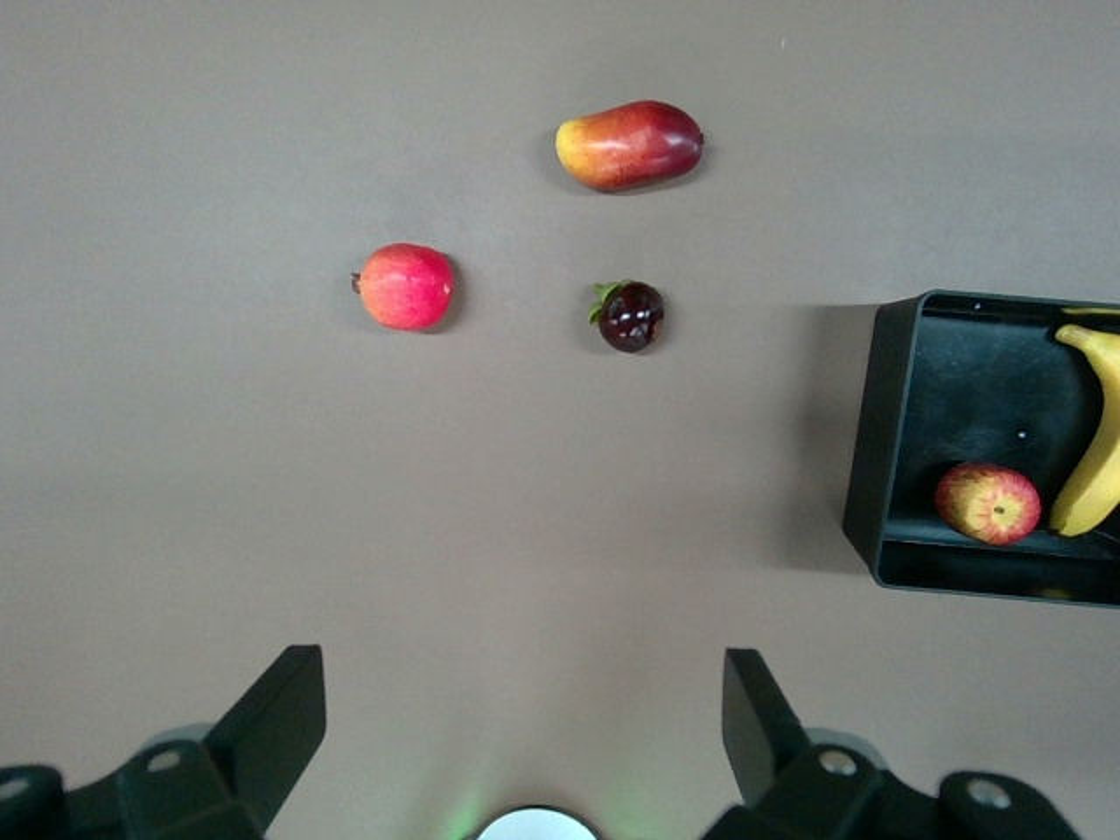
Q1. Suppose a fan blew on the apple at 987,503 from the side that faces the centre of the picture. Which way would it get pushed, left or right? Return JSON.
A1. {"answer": "right"}

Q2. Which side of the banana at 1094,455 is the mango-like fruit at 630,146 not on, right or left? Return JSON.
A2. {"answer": "right"}

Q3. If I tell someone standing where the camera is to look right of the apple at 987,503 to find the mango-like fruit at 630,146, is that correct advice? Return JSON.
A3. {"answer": "no"}

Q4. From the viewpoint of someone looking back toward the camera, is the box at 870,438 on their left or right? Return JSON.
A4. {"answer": "left"}

